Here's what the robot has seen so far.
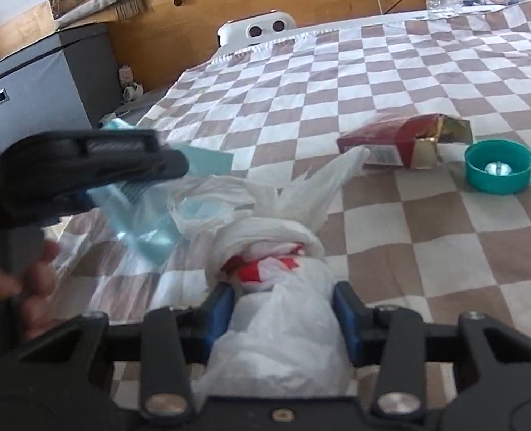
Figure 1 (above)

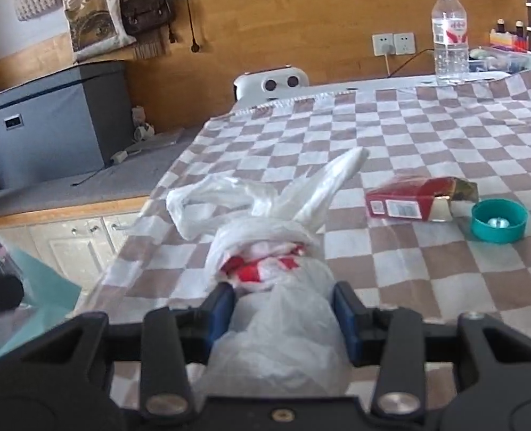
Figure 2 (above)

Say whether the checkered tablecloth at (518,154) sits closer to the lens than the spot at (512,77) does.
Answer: Yes.
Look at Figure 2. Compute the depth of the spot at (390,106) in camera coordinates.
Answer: 25.9 inches.
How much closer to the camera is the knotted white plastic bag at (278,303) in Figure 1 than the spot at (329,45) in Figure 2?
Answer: 52.8 inches.
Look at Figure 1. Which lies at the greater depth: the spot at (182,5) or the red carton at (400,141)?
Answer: The spot at (182,5).
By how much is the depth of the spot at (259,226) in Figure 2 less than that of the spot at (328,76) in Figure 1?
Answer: 13.7 inches.
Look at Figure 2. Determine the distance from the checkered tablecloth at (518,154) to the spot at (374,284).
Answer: 12.1 inches.
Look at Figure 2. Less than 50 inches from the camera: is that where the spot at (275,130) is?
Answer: Yes.
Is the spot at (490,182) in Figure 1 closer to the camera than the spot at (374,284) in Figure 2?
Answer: Yes.
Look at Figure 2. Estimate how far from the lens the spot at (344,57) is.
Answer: 57.9 inches.
